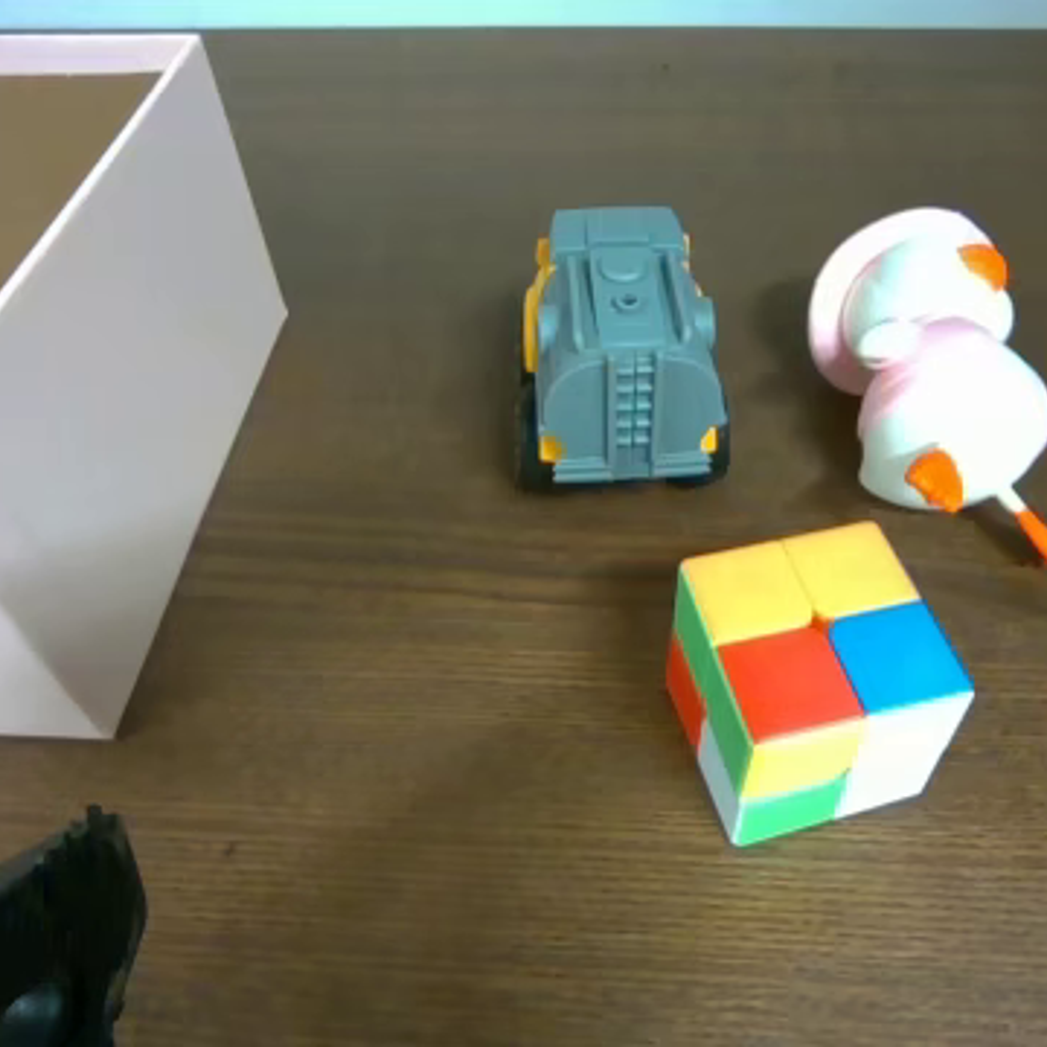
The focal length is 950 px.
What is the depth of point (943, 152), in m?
0.45
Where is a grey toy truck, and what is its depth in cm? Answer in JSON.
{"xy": [623, 420], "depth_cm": 25.5}
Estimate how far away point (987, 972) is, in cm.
20.6
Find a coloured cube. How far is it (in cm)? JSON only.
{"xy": [818, 682], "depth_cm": 19.7}
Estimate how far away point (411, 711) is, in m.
0.25
